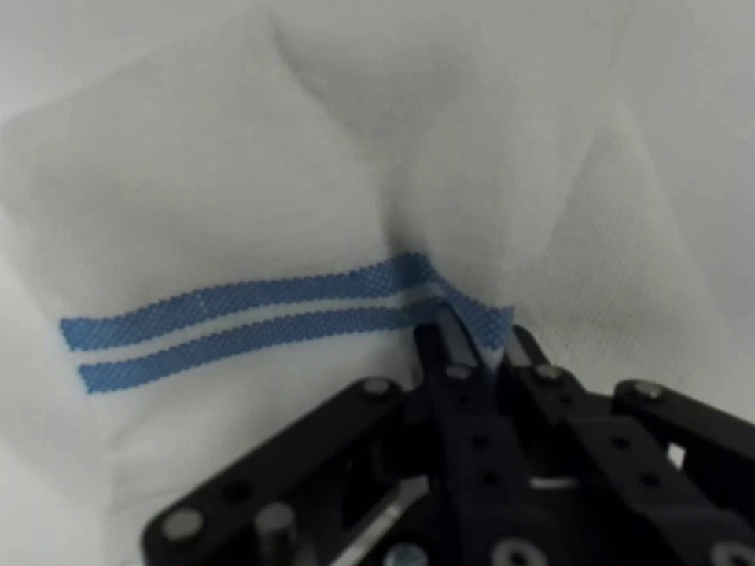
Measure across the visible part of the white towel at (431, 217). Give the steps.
True size ~ 18.8 cm
Opposite edges: (49, 325), (645, 158)
Apparent size = sqrt((645 - 49)**2 + (325 - 158)**2) = 619 px
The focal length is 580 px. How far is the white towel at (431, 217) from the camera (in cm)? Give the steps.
Distance = focal length * true size / apparent size = 580 * 18.8 / 619 = 17.6 cm
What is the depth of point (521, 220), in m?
0.165
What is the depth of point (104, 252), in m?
0.173
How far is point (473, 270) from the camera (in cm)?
16.8
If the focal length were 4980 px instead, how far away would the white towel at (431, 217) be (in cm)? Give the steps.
Distance = focal length * true size / apparent size = 4980 * 18.8 / 619 = 151.3 cm
